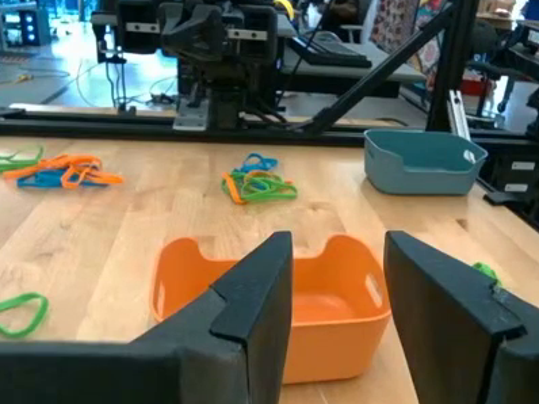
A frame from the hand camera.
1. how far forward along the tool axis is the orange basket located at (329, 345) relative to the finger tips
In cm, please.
11.6 centimeters
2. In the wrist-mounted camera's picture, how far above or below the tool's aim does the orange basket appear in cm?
12.5 centimeters down
